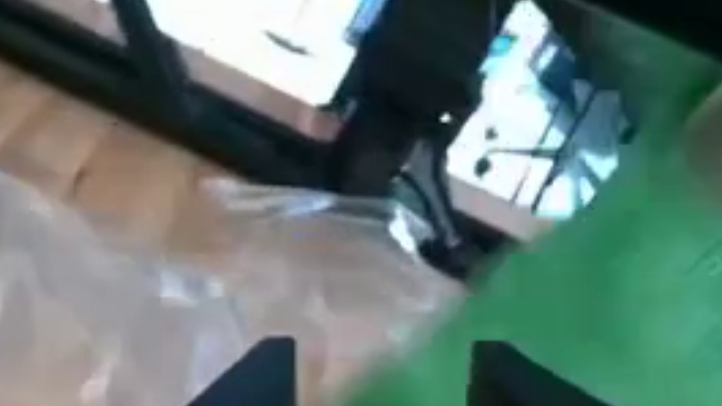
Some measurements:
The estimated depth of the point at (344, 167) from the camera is 62.4 cm.
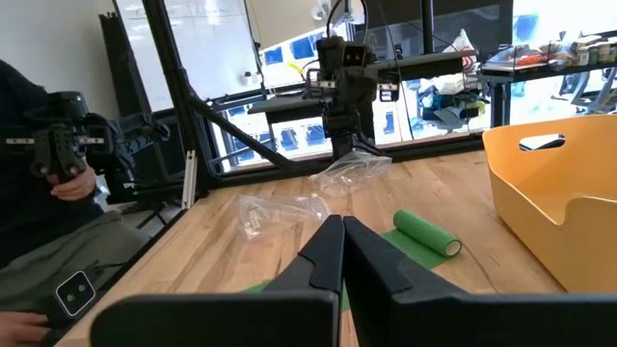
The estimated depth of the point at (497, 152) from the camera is 44.8 cm.
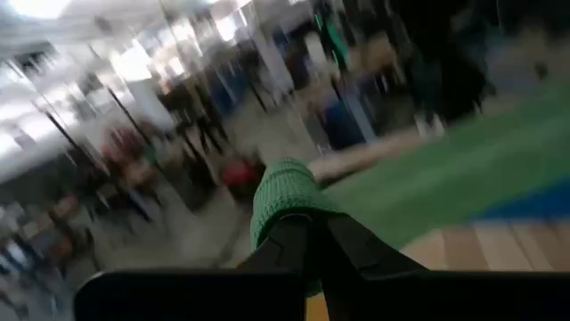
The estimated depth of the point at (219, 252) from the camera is 248.1 cm.
